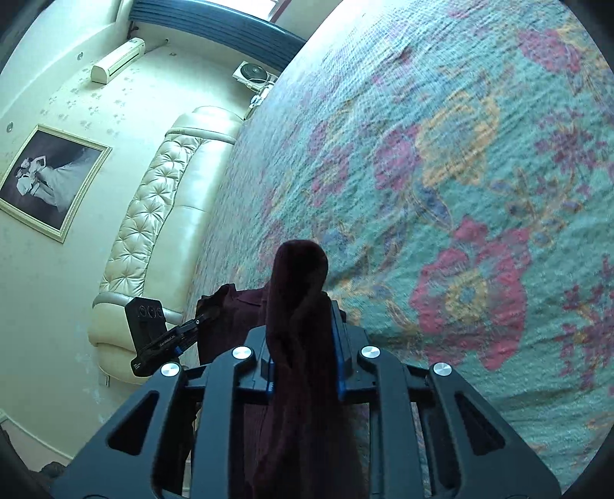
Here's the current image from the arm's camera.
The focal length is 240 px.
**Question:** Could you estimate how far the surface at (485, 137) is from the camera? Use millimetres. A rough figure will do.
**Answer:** 96

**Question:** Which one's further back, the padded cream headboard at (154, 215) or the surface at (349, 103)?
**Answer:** padded cream headboard at (154, 215)

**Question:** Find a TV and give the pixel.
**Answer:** TV not visible

